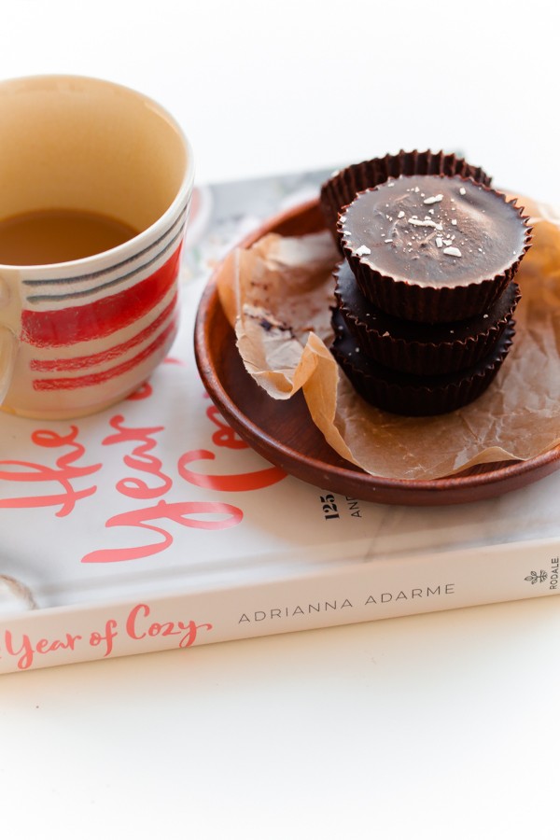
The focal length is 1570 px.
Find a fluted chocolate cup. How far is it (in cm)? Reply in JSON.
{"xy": [433, 246], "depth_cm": 57.0}
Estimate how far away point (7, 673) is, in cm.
56.2
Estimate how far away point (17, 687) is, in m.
0.559
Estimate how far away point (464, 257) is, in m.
0.565
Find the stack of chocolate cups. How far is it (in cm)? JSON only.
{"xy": [424, 279], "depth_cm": 56.0}
